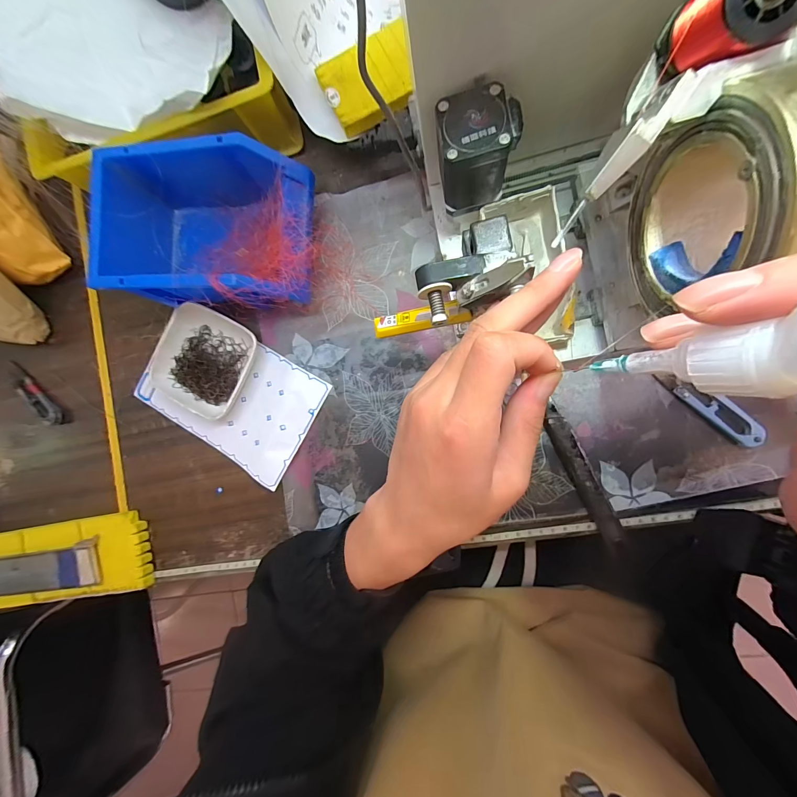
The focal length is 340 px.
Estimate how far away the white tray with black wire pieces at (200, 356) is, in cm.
34.3
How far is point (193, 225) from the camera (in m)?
0.270
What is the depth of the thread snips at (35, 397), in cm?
38.6
